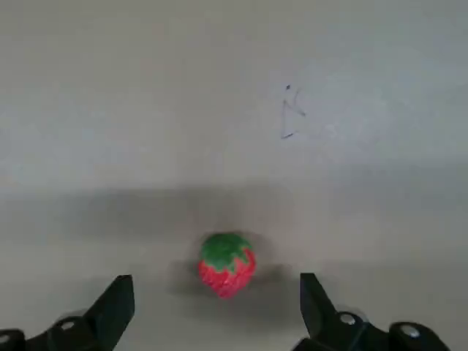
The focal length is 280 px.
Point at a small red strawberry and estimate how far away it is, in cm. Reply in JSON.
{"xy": [227, 266], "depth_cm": 15.0}
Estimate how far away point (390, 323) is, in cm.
16.9
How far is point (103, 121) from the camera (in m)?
0.173
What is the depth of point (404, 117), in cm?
16.4
